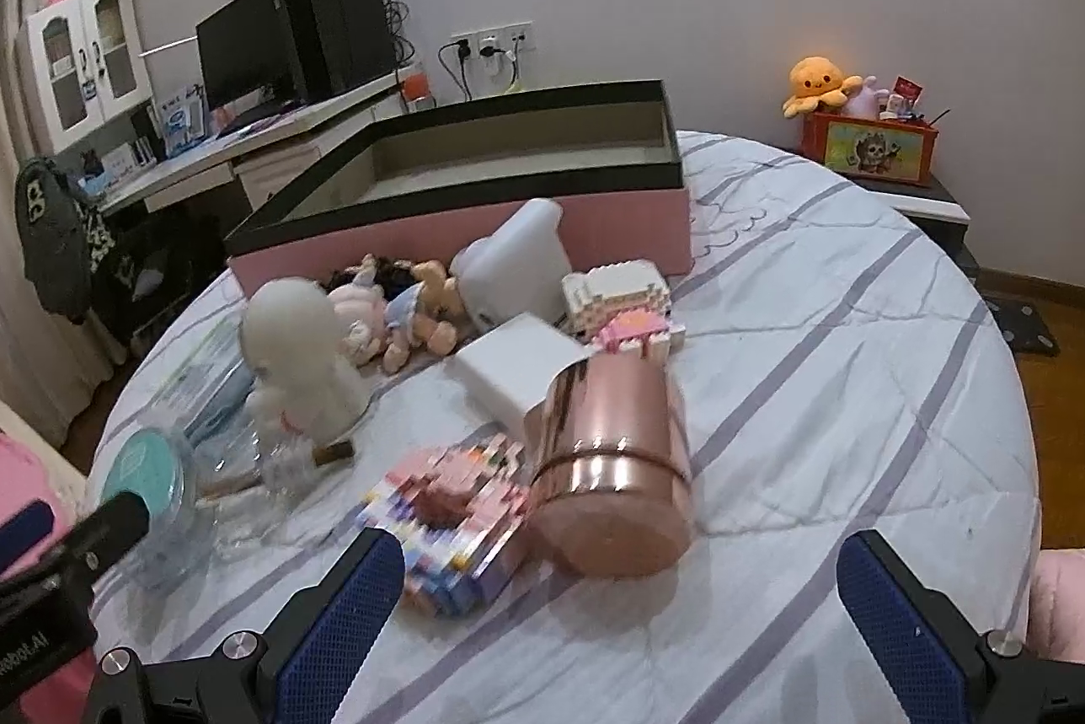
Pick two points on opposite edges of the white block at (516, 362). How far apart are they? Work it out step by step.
True size ≈ 4.2 cm
Endpoints: (481, 406), (548, 323)
Apparent size = √((548 − 481)² + (406 − 323)²) = 107 px
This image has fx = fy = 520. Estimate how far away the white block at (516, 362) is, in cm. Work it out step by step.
Depth = focal length × true size ÷ apparent size = 520 × 4.2 ÷ 107 = 20.4 cm
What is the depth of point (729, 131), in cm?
129.6
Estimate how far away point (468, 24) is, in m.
1.166
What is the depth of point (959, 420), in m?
0.170
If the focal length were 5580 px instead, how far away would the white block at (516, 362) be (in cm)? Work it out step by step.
Depth = focal length × true size ÷ apparent size = 5580 × 4.2 ÷ 107 = 219.0 cm
